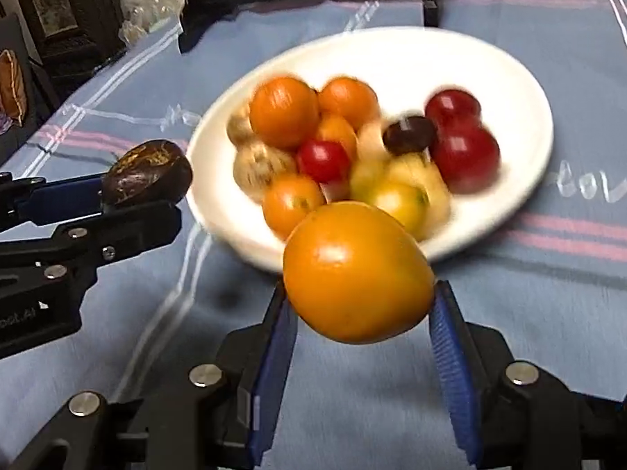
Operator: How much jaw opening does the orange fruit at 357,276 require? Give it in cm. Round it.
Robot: 4 cm.
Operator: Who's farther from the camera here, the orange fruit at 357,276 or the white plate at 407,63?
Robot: The white plate.
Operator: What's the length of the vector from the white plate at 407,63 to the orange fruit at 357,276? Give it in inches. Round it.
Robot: 11 in.
